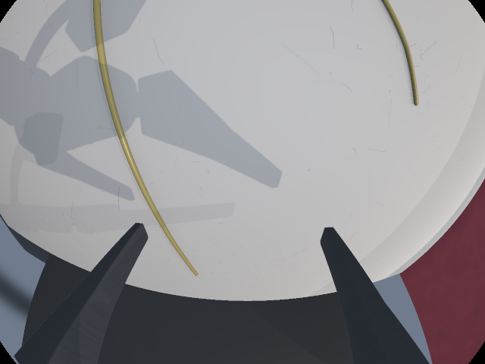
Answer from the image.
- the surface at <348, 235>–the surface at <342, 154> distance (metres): 0.119
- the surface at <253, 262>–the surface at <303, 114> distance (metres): 0.158
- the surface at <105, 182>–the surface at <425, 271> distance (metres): 0.924
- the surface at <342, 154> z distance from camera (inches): 4.3
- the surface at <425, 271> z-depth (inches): 14.8
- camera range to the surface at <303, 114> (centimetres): 9.1
